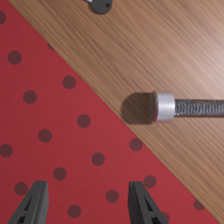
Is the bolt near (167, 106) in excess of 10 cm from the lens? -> yep
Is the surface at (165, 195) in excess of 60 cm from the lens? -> nope
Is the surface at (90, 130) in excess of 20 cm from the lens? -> yep
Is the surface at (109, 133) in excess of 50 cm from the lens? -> nope
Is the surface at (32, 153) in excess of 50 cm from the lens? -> nope
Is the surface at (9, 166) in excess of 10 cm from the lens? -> yep
